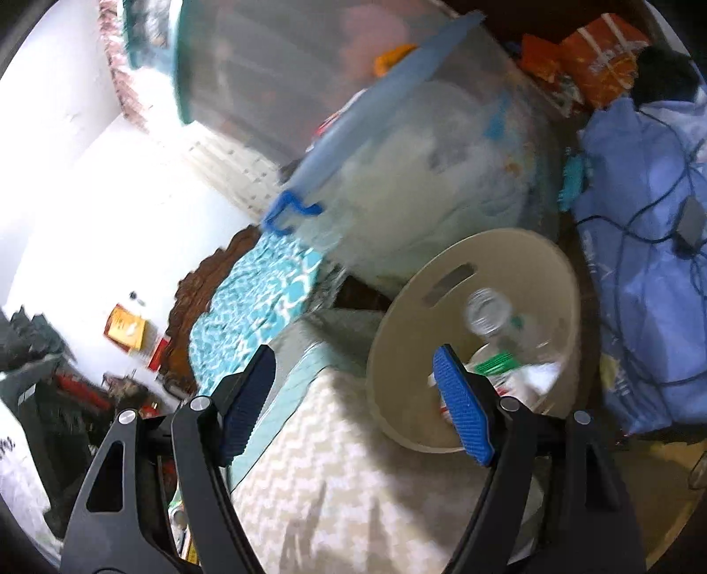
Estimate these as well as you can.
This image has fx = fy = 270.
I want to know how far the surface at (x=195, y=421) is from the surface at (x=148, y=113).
283.0 centimetres

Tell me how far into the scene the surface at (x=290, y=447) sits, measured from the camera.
27.3 centimetres

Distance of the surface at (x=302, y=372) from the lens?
37.5 centimetres

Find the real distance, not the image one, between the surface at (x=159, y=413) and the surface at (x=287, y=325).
226.2 centimetres

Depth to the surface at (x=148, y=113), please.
155.8 centimetres

